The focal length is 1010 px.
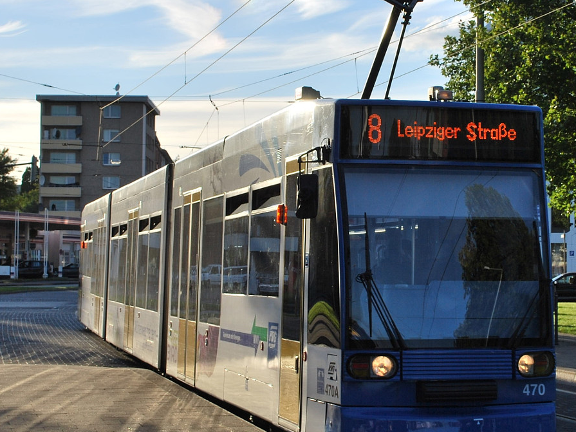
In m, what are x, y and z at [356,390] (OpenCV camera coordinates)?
(0.51, 1.28, 7.37)

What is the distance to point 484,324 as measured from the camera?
756cm

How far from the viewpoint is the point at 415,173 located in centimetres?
786

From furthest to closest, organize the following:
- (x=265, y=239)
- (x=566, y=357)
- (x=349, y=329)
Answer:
(x=566, y=357) > (x=265, y=239) > (x=349, y=329)

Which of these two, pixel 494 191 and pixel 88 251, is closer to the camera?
pixel 494 191

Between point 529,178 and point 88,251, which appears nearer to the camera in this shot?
point 529,178

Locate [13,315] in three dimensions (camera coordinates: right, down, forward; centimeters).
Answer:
(-867, 313, 3220)

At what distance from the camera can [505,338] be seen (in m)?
7.58

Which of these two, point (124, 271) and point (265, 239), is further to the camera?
point (124, 271)

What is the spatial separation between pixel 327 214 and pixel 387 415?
1.58 meters

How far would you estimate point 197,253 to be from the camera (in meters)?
11.9

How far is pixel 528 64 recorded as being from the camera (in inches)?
1168

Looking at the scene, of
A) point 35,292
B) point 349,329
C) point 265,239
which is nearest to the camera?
point 349,329

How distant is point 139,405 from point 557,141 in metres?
21.3

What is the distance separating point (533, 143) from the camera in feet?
26.7

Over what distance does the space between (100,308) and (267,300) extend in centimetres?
1237

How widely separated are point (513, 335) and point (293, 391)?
6.10 feet

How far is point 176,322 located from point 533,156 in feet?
20.5

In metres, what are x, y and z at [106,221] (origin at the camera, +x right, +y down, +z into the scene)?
(-3.64, 0.12, 20.39)

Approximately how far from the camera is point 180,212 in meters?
13.2

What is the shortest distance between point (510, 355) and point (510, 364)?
0.21 ft

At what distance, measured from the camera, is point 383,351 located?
7.38 meters

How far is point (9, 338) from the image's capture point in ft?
73.1
